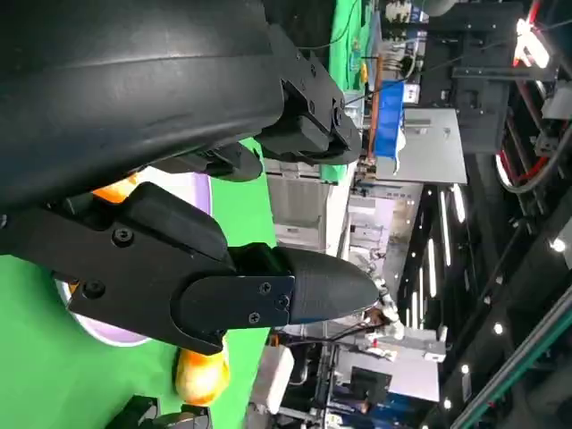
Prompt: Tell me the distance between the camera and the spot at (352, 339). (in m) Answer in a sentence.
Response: The depth of the spot at (352, 339) is 3.34 m.

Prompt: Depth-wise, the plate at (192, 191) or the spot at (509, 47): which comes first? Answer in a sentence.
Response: In the comparison between the plate at (192, 191) and the spot at (509, 47), the closer to the camera is the plate at (192, 191).

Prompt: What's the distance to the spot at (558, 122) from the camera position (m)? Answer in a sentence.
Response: The depth at the spot at (558, 122) is 4.04 m.

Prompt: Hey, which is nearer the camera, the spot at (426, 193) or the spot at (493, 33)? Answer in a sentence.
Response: When the spot at (426, 193) and the spot at (493, 33) are compared by distance to the camera, the closer is the spot at (493, 33).

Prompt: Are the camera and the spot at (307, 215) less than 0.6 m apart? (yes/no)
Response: No

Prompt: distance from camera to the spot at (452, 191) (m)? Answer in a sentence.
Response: Measured from the camera, the spot at (452, 191) is 5.13 m away.

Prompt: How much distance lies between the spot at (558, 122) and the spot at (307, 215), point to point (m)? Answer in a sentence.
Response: In the real scene, the spot at (558, 122) and the spot at (307, 215) are separated by 4.12 m, point to point.

